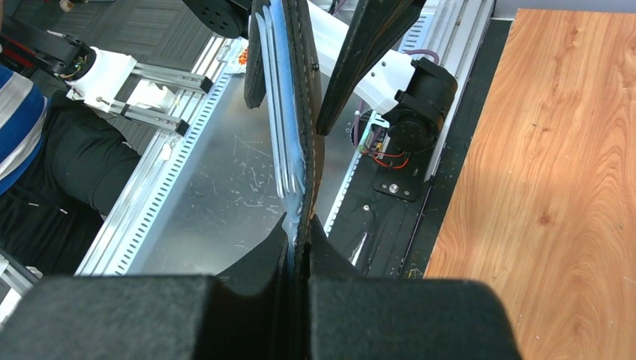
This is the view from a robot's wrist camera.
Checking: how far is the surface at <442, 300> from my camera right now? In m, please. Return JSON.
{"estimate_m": 0.032}
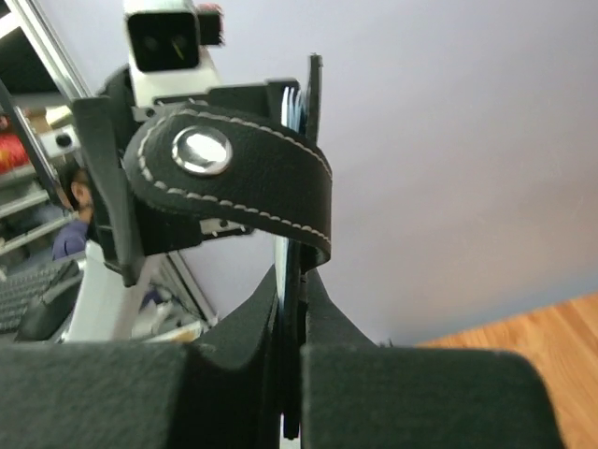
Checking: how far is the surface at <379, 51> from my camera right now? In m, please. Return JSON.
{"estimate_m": 0.591}
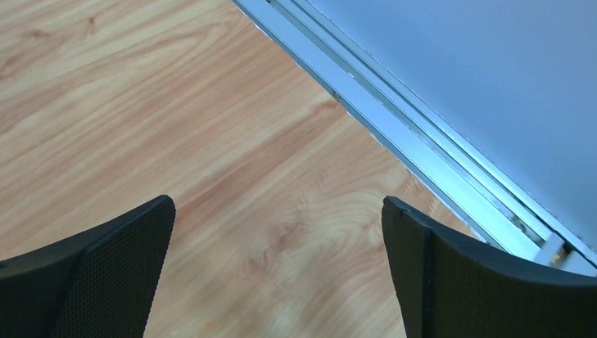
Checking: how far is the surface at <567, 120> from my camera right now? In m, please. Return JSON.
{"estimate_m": 0.252}
